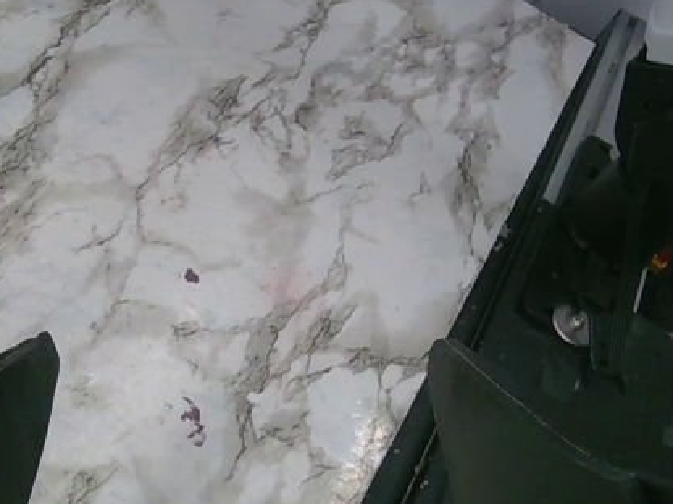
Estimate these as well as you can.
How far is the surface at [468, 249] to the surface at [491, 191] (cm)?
About 6.1 cm, straight-line.
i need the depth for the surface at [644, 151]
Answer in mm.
Approximately 373 mm.
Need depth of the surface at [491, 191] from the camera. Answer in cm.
Roughly 46.7 cm.
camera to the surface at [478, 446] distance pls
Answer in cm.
Looks like 11.9 cm.
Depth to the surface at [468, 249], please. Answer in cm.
42.9 cm from the camera.
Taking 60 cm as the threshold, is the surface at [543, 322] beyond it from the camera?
No.
